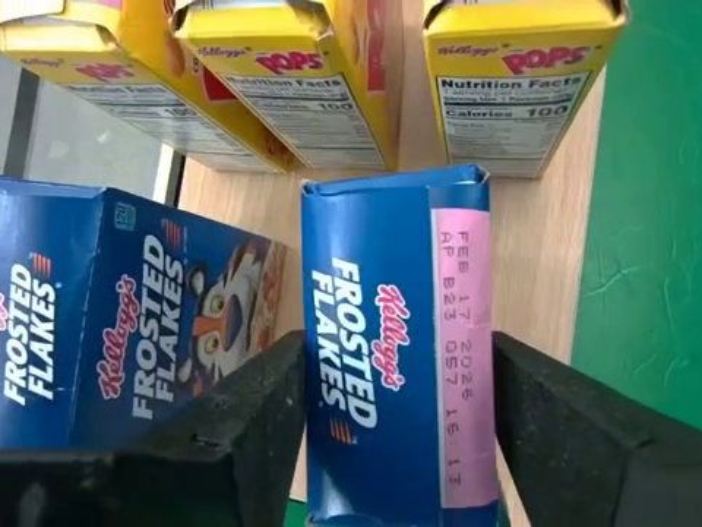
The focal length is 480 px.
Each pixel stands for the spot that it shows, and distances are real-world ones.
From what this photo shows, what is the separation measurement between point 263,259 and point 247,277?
17mm

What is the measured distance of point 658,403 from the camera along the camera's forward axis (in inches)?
9.01

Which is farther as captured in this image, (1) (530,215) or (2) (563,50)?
(1) (530,215)

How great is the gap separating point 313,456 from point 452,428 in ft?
0.096

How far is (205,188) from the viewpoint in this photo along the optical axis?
243mm

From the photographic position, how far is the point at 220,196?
24.0 centimetres

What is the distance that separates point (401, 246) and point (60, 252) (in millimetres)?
81

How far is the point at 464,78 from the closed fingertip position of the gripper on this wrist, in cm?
6.9

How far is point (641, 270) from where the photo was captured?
0.766 ft

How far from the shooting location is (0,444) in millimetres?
110

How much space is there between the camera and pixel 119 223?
11.9 cm

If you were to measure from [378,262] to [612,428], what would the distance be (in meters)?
0.047

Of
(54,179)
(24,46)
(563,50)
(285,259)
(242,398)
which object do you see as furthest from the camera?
(54,179)

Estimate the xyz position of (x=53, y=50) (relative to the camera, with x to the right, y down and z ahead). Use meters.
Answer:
(-0.076, -0.055, 0.121)

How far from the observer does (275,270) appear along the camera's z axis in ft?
0.727

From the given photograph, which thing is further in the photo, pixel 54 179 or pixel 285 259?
pixel 54 179

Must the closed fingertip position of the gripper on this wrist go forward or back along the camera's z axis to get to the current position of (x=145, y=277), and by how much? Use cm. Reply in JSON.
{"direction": "forward", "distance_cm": 2.1}

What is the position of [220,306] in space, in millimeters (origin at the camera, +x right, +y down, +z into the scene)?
(-48, 16, 173)

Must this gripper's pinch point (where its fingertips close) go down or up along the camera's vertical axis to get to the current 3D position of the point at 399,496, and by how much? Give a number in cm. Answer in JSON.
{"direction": "down", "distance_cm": 2.4}

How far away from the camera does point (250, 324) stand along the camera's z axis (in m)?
0.199

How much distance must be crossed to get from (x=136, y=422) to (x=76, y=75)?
0.330ft

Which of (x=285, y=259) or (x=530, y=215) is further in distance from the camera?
(x=285, y=259)

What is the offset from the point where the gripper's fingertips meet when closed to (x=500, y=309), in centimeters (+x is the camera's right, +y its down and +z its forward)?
(5.5, 0.0, 9.8)

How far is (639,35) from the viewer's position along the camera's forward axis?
0.242 metres

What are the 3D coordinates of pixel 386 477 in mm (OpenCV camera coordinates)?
(7, 41, 90)

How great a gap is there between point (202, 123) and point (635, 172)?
20.8 centimetres

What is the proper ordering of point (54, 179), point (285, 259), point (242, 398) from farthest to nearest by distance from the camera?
1. point (54, 179)
2. point (285, 259)
3. point (242, 398)
